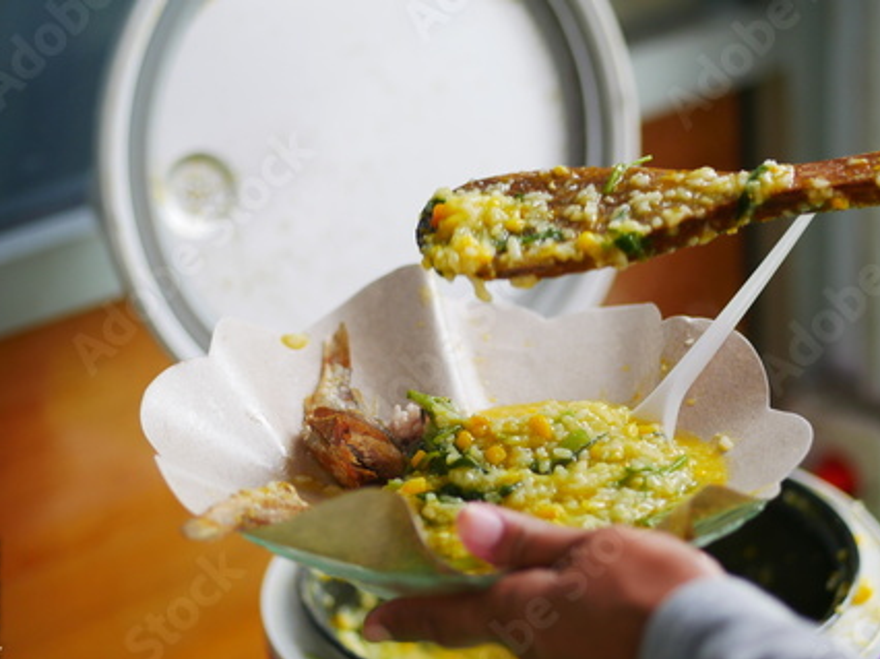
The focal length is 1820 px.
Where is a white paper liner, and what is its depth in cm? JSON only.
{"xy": [463, 366], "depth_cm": 67.9}
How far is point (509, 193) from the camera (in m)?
0.611
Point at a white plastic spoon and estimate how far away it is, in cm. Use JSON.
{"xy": [713, 337], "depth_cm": 62.5}
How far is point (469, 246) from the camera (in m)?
0.582
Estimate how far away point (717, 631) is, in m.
0.498
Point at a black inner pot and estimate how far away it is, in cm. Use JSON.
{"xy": [755, 554], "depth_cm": 73.8}
